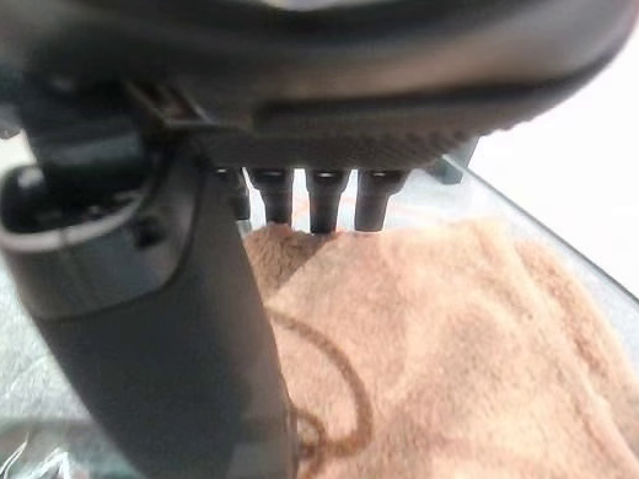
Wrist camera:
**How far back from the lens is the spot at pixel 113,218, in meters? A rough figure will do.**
0.04 meters

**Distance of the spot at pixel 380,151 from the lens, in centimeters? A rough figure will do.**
8 centimeters

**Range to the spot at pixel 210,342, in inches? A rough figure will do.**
2 inches

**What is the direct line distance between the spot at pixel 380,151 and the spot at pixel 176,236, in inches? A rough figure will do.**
2 inches

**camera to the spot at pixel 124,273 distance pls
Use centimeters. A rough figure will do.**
4 centimeters

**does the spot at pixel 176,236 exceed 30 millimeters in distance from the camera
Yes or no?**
yes

